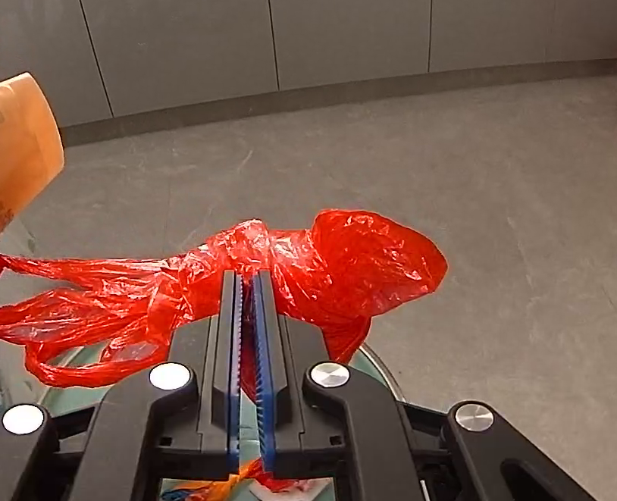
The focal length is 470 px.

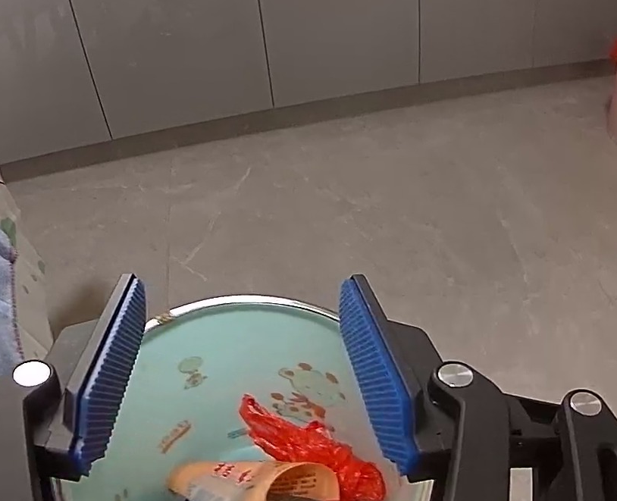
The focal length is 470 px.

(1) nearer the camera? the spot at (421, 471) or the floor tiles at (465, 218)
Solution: the spot at (421, 471)
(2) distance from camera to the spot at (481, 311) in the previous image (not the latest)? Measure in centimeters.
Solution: roughly 75.6 centimeters
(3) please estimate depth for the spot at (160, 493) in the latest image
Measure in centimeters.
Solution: roughly 34.6 centimeters
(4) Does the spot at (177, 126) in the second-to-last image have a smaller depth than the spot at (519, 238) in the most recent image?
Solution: no
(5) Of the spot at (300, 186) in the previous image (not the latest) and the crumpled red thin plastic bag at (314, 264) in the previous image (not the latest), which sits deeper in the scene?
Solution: the spot at (300, 186) in the previous image (not the latest)
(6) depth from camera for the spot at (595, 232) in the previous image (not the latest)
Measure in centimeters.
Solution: roughly 85.2 centimeters
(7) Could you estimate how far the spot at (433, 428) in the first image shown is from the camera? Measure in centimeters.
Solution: roughly 8.0 centimeters
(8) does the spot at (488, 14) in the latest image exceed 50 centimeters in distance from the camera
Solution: yes
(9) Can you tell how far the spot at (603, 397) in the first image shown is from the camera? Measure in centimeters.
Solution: roughly 61.8 centimeters
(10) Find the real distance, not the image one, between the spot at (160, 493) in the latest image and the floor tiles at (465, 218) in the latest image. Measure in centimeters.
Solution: roughly 79.0 centimeters
